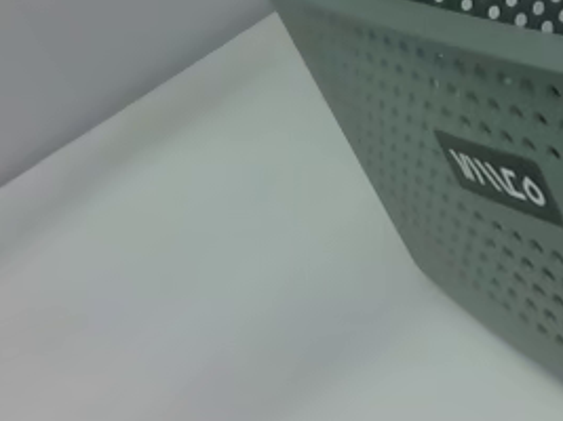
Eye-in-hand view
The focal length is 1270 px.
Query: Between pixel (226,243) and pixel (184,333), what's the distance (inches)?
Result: 2.7 in
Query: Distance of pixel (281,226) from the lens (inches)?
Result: 24.5 in
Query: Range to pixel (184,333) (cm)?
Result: 58.1 cm
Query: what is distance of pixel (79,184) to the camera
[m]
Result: 0.785 m
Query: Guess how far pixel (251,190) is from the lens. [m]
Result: 0.668 m
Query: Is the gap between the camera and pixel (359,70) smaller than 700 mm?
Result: yes
